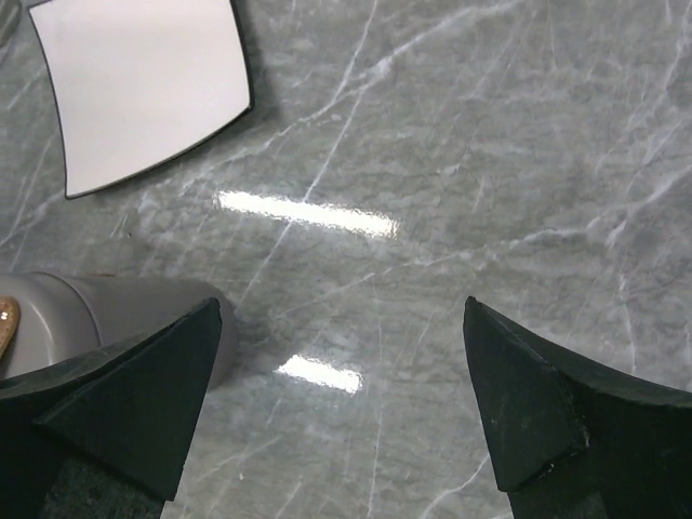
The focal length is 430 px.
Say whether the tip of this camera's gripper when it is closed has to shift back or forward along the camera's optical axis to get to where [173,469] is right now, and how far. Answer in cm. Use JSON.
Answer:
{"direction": "back", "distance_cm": 3.6}

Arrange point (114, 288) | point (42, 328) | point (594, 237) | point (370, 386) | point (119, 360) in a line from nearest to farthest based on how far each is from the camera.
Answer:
1. point (119, 360)
2. point (42, 328)
3. point (114, 288)
4. point (594, 237)
5. point (370, 386)

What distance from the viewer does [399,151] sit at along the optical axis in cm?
33.7

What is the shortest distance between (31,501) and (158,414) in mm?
37

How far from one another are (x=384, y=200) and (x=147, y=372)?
0.26 m

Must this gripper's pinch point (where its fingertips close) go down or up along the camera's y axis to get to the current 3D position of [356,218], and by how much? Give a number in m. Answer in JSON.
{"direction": "up", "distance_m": 0.049}

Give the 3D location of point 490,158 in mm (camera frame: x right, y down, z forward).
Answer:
(102, -74, 317)

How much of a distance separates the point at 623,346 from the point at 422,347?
136mm

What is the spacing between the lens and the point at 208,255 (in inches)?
15.04

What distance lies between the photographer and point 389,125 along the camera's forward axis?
0.34 metres

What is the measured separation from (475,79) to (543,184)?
96 mm

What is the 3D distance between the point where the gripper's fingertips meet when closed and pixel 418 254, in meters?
0.19

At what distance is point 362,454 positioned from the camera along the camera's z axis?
1.083ft

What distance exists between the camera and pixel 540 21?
1.027 feet

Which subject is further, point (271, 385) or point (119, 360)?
point (271, 385)

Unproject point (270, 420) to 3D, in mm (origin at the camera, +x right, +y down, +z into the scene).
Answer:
(-70, 136, 354)

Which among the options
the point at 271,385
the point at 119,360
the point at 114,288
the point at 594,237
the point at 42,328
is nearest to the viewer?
the point at 119,360

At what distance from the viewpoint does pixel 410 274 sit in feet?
1.08

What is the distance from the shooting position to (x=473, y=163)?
320mm

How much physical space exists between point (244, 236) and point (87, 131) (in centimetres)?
20.0

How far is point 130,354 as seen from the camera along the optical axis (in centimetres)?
9.5

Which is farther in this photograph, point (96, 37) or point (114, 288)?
point (96, 37)

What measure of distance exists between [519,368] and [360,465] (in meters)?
0.27

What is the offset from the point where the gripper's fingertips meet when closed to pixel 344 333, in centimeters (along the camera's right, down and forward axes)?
(-0.2, 4.2, 19.1)

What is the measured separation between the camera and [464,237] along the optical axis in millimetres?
319

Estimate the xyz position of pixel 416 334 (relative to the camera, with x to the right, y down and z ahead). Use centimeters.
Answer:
(4.8, 5.9, 32.4)

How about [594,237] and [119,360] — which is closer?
[119,360]
